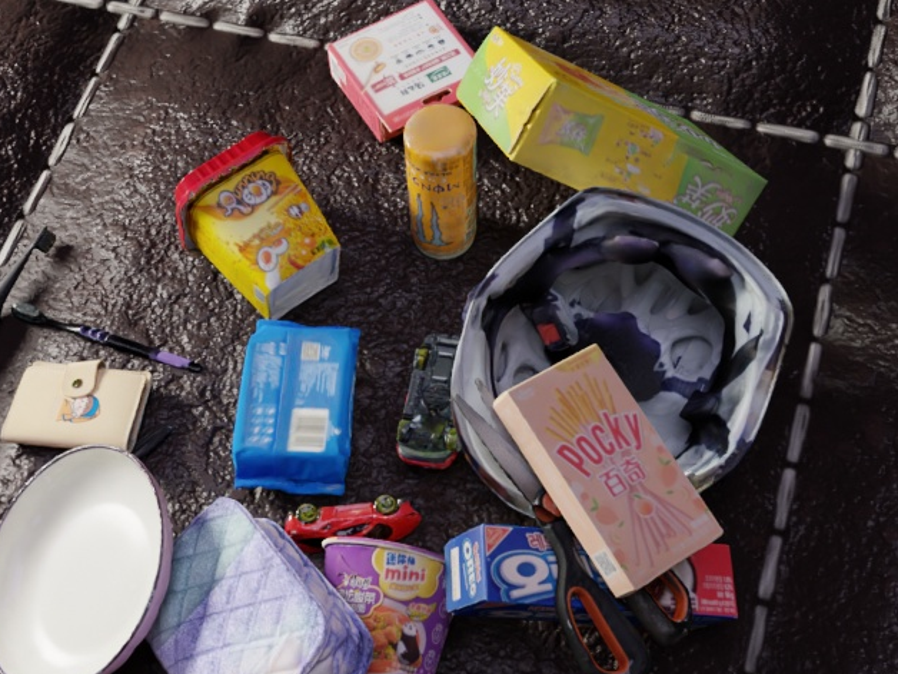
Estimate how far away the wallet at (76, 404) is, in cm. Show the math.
Endpoints: (10, 403), (145, 407)
Real size: about 11.5 cm
Size in the image = sqrt((145 - 10)^2 + (407 - 403)^2) = 135 px
Focal length: about 1310 px
Distance = focal length * real size / size in the image = 1310 * 11.5 / 135 = 111.6 cm
